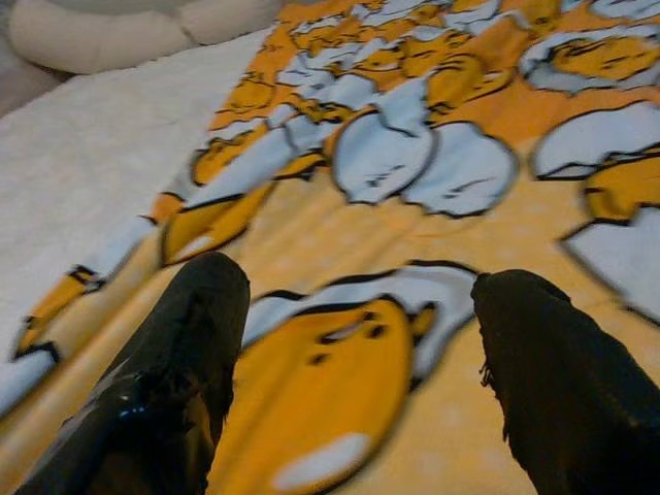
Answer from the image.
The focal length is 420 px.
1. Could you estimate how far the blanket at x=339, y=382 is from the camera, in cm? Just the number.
23.6
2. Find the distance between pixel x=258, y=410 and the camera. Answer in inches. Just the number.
9.3
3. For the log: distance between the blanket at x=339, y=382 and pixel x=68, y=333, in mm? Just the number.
195
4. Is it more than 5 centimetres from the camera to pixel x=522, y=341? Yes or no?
yes
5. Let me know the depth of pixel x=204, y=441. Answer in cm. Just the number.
6.9
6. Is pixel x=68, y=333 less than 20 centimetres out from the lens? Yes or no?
no
